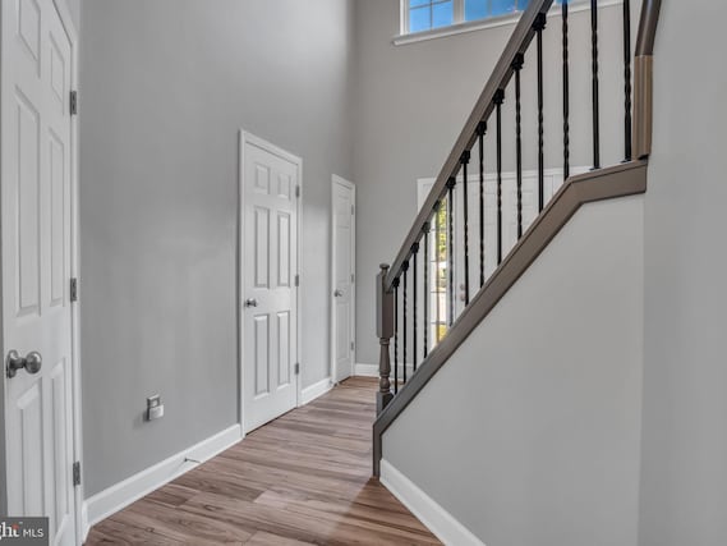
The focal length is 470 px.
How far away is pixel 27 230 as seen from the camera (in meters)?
1.35

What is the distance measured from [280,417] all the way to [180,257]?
1586mm

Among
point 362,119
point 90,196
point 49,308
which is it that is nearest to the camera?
point 49,308

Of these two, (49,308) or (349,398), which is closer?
(49,308)

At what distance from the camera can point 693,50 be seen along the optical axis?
2.90 ft

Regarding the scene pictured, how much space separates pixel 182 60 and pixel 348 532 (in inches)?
102

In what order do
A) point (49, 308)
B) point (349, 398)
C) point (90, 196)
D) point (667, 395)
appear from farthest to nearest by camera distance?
point (349, 398), point (90, 196), point (49, 308), point (667, 395)

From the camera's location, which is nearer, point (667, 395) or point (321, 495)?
point (667, 395)

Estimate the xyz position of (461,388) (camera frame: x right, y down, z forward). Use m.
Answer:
(0.39, 0.45, 1.84)

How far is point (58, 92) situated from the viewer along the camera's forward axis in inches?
67.2

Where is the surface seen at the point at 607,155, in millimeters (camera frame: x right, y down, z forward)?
(2110, -1016, 4021)

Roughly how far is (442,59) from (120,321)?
4.01 metres

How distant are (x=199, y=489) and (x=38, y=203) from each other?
5.47 feet

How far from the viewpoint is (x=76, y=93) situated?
6.34 feet

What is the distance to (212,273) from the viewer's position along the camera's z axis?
2889 mm

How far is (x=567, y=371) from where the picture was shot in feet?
4.28

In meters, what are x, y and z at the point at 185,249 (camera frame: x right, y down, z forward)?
(-1.01, -0.13, 2.67)

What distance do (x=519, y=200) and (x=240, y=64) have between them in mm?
2346

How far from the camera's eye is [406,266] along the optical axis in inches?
95.4

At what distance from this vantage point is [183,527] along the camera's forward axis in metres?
2.07

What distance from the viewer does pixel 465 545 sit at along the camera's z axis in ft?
5.89

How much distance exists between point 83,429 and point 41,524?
30.1 inches

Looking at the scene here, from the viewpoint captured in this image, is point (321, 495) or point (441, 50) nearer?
point (321, 495)
